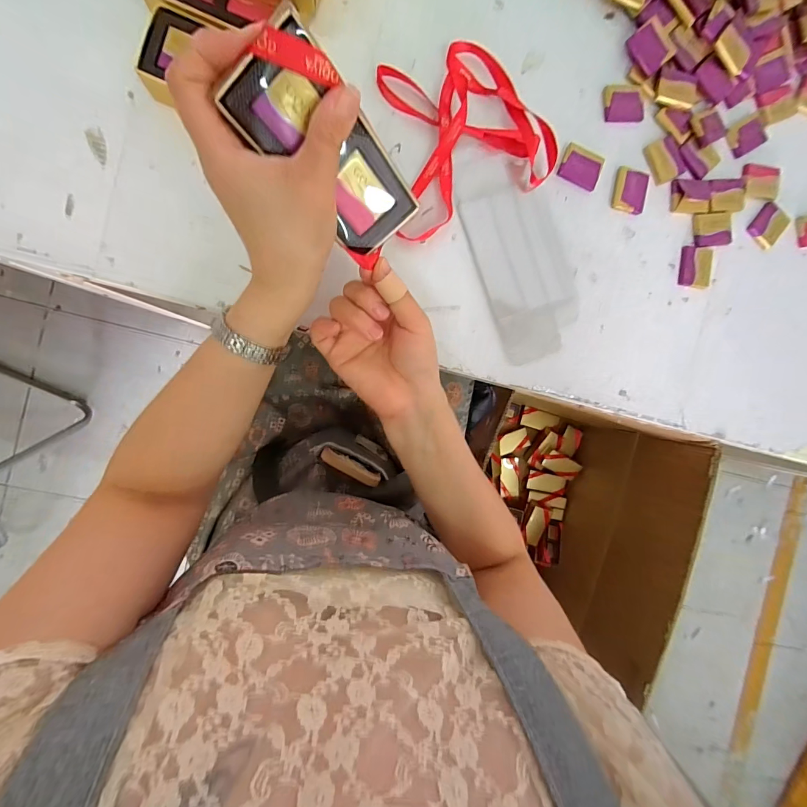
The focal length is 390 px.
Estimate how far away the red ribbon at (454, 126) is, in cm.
34.7
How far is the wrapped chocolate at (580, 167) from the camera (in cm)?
37.0
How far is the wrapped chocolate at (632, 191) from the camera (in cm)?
37.9
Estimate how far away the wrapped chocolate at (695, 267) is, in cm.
39.2
